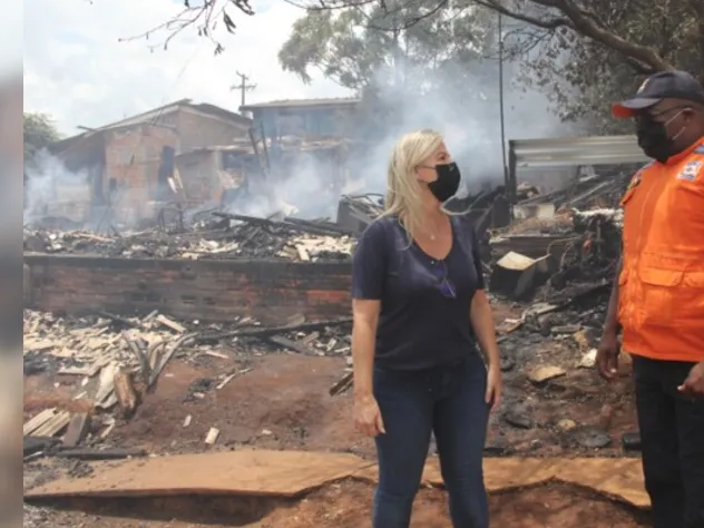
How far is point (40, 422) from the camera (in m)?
4.184
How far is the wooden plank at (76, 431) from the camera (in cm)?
419.5
